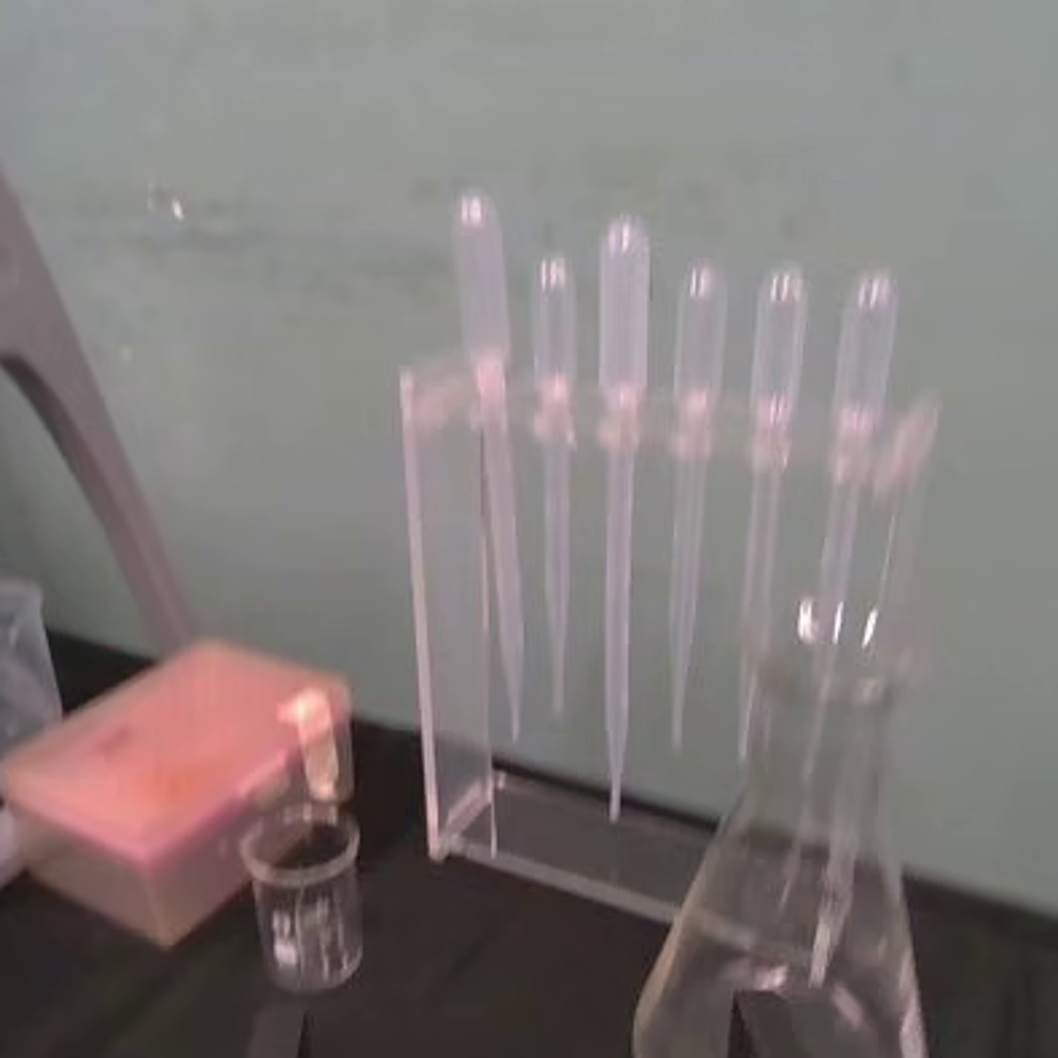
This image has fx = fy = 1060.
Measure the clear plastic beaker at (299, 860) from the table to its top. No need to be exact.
0.05m.

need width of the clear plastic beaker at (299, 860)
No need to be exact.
0.03m.

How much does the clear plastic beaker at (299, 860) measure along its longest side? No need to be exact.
0.06m.

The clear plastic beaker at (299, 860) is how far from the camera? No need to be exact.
0.37m.

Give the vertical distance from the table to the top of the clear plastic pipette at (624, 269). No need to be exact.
0.23m.

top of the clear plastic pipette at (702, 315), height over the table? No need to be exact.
0.21m.

